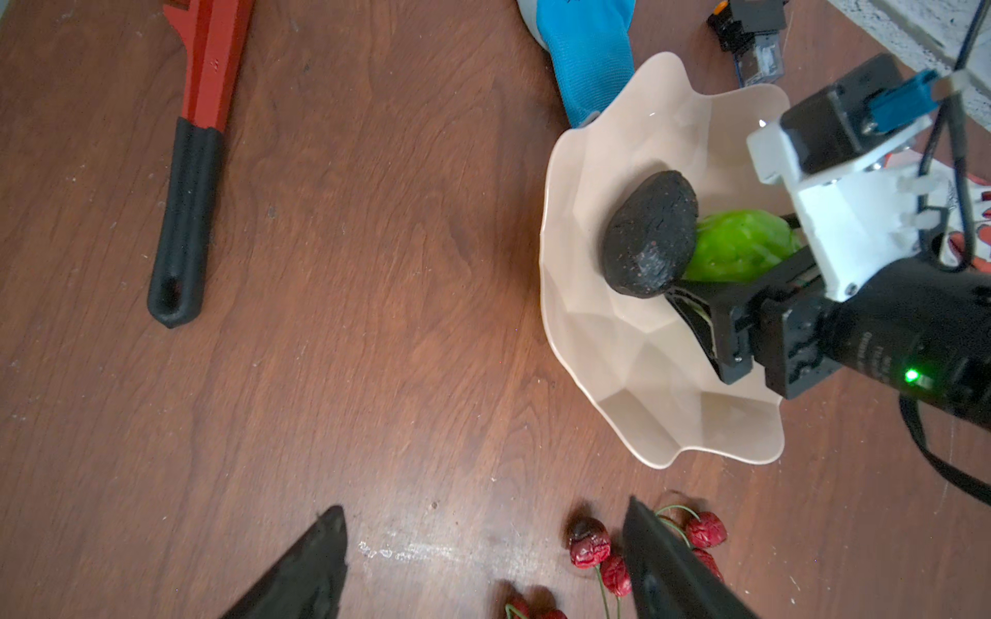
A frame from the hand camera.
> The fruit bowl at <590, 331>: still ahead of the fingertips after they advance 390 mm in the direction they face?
No
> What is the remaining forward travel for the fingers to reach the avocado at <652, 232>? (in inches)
6.4 in
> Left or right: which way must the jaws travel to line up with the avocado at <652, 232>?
Right
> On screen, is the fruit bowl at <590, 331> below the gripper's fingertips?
No
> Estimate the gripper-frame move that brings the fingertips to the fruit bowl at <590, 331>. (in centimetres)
Right by 7.7 cm, down by 3.1 cm, forward by 15.8 cm
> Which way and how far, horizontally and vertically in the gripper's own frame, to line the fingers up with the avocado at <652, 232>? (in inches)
Right by 4.3 in, up by 1.3 in
